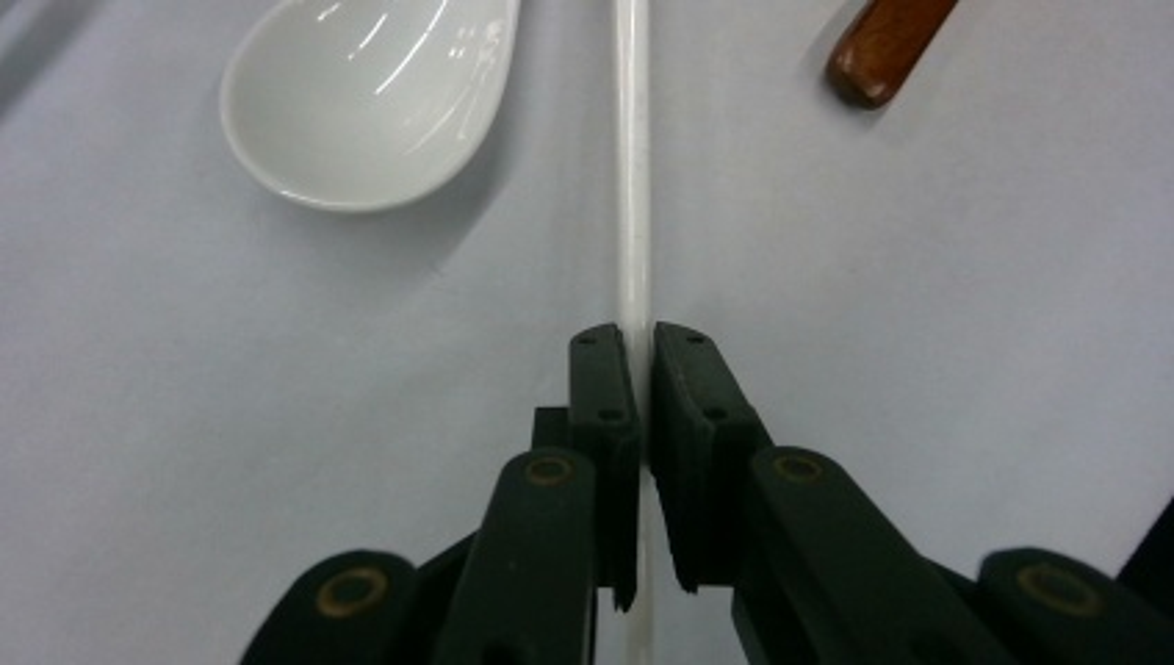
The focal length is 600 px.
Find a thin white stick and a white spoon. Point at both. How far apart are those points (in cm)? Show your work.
Thin white stick: pixel (629, 234), depth ≈ 11.3 cm
White spoon: pixel (364, 81), depth ≈ 11.6 cm
Gap across the image ≈ 6.0 cm
Depth gap = 11.6 − 11.3 = 0.3 cm
Distance = √(gap across the image² + depth gap²) = √(6.0² + 0.3²) = 6.0 cm
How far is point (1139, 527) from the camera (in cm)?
13.3
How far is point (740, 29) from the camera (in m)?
0.126
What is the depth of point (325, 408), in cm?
11.7
